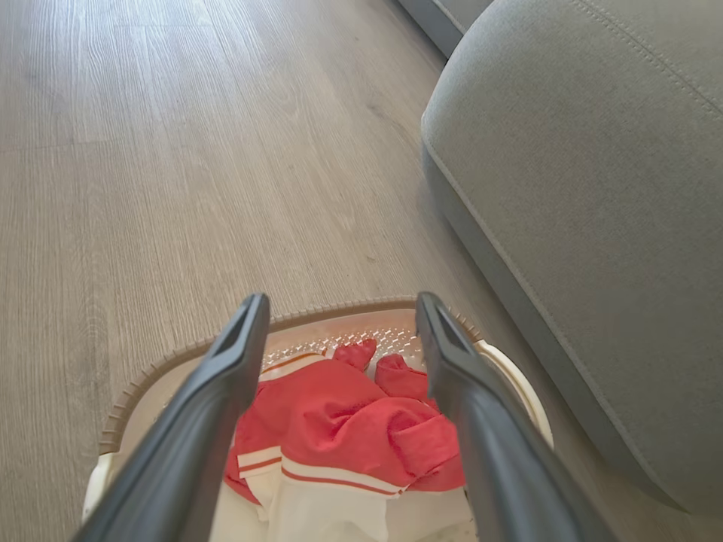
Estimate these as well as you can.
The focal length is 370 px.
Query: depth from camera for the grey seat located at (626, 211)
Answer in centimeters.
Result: Around 30.5 centimeters.
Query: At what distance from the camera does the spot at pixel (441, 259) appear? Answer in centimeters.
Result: It's about 54.4 centimeters away.
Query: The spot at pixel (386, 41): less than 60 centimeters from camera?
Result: No
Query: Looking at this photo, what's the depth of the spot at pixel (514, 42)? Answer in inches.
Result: I'd estimate 14.2 inches.
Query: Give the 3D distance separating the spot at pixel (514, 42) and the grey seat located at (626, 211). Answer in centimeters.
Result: Straight line: 19.9 centimeters.
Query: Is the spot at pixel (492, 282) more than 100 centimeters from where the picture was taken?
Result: No
